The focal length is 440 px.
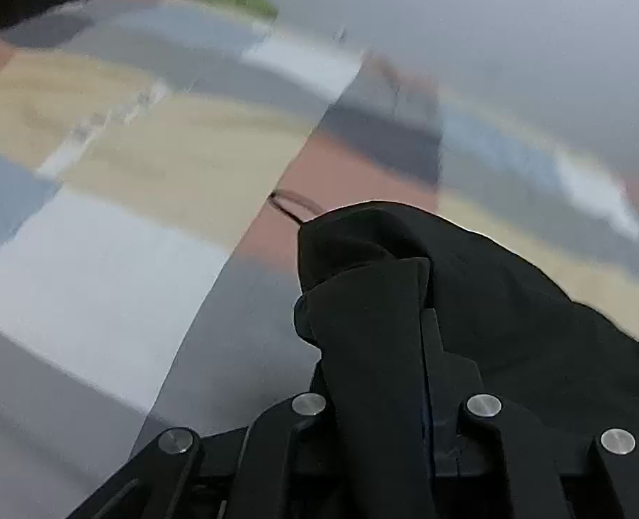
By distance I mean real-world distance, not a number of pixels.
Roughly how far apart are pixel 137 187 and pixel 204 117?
0.154 meters

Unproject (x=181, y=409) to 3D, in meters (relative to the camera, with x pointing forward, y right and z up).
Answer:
(0.269, -0.094, -0.100)

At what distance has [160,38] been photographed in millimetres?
624

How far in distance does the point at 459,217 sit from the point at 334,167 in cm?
16.5

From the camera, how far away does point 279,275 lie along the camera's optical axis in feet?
1.234

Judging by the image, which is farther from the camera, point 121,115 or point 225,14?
point 225,14

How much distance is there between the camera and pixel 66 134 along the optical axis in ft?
1.342

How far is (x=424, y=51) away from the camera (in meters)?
1.588

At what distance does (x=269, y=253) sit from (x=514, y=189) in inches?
16.32

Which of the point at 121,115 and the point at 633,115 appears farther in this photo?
the point at 633,115

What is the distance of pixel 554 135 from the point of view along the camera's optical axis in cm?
166.7

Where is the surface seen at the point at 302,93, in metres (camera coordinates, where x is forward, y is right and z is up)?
(0.620, -0.030, 0.245)

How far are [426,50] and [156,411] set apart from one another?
171.0 centimetres

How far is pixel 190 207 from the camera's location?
1.309 ft

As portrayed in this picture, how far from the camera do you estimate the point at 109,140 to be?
0.424 metres

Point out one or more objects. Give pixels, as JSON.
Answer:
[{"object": "black garment", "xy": [546, 333]}]

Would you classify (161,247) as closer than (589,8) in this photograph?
Yes

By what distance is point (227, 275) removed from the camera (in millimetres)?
360
